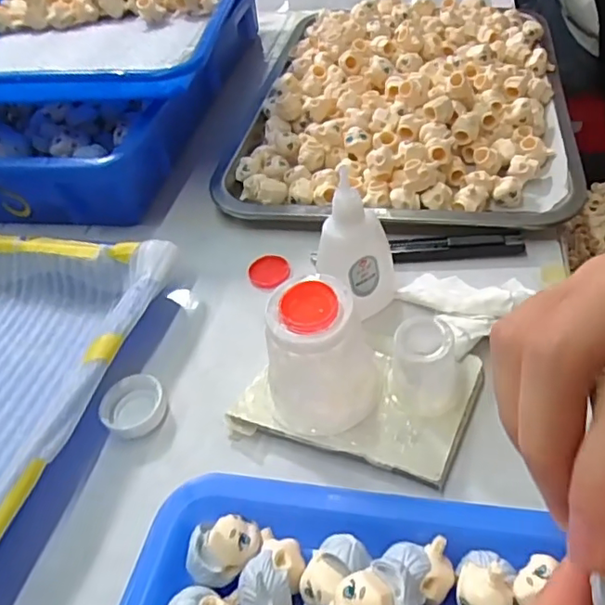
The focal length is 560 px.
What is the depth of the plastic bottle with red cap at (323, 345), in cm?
26.8
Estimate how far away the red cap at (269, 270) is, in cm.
36.1
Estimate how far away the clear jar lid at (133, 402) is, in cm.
28.9
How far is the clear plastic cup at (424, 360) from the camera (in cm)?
27.1
